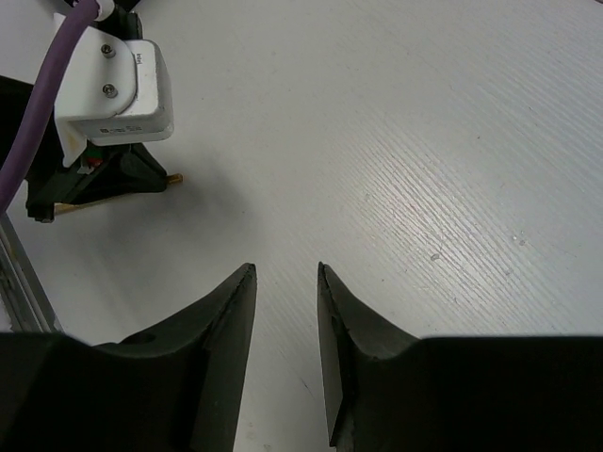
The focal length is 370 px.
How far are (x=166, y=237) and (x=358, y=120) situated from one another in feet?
0.62

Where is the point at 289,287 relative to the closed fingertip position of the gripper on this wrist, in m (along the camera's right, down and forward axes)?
(-0.003, 0.026, 0.130)

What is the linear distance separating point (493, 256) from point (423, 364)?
0.24 metres

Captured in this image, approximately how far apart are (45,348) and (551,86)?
1.041 feet

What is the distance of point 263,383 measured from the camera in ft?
0.89

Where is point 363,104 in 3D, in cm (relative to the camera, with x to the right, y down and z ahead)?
(4.8, -10.1, 29.1)

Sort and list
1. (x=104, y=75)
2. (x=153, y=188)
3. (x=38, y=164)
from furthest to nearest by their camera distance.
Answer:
(x=153, y=188) > (x=38, y=164) > (x=104, y=75)

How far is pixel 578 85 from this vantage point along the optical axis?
0.820ft

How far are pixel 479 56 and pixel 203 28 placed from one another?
24.8 cm

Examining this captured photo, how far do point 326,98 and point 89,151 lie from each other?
0.18 meters

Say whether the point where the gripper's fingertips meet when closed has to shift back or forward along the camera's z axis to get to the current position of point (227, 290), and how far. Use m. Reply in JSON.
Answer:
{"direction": "back", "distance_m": 0.037}

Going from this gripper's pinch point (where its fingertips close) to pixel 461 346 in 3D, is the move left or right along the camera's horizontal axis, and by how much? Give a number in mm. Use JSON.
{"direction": "right", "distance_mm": 21}

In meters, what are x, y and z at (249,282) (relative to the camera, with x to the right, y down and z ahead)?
(-0.019, 0.018, 0.131)

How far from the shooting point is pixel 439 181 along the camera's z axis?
0.26 m

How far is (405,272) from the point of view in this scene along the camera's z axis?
0.26 meters

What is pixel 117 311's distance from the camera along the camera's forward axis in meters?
0.32

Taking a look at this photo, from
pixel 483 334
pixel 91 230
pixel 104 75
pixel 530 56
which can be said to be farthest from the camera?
pixel 91 230

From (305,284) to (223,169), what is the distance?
0.400ft

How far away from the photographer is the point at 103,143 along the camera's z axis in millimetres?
190

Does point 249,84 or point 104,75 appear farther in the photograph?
point 249,84

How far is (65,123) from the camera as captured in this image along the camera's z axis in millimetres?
166

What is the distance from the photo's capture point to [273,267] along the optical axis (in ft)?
0.94

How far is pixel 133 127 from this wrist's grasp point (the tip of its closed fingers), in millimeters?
103

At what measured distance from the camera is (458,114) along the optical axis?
26.9 cm

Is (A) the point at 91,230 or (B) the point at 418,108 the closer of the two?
(B) the point at 418,108

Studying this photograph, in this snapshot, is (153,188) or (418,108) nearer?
(418,108)

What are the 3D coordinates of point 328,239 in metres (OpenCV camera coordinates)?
(0.020, 0.006, 0.278)
